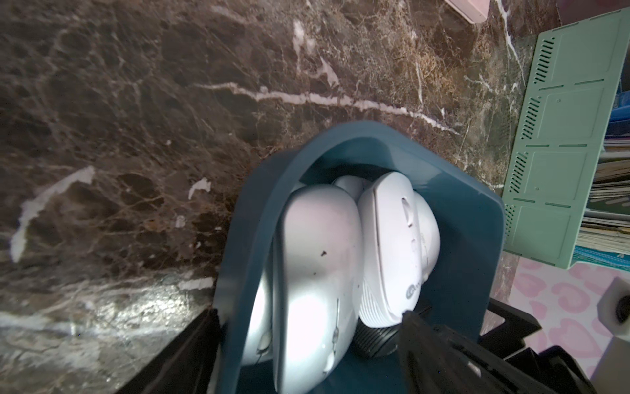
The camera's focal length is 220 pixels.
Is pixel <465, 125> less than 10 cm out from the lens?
Nope
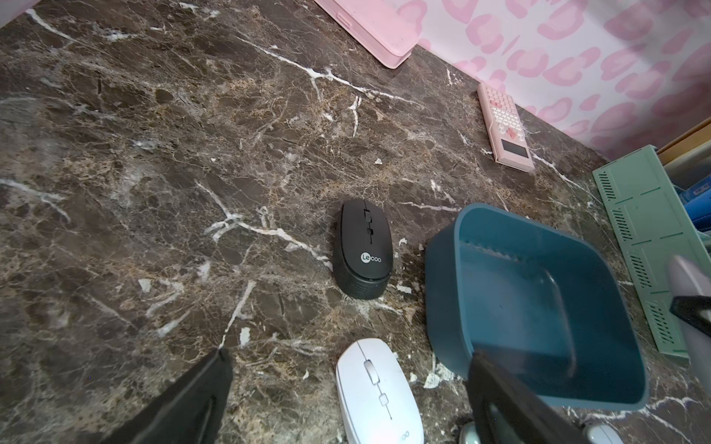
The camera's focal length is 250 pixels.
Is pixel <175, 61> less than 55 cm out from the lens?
Yep
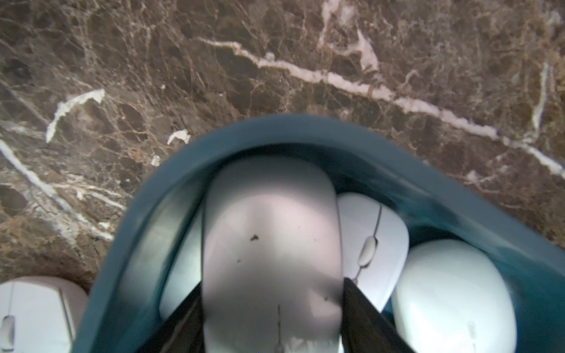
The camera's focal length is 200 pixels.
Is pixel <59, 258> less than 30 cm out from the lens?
Yep
